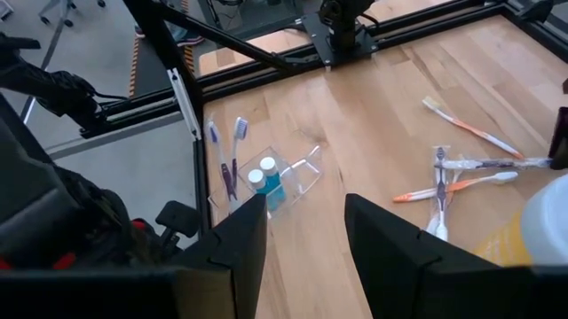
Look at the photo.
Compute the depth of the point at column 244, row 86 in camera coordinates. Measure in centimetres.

It's 66.1 centimetres away.

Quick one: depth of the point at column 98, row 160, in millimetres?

Somewhere near 1799 millimetres.

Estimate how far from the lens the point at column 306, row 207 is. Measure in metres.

Close to 0.478 metres.

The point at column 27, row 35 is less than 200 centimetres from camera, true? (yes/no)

no

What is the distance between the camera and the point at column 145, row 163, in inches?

67.3 inches from the camera.

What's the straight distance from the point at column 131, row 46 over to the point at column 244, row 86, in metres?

They're about 2.353 metres apart.

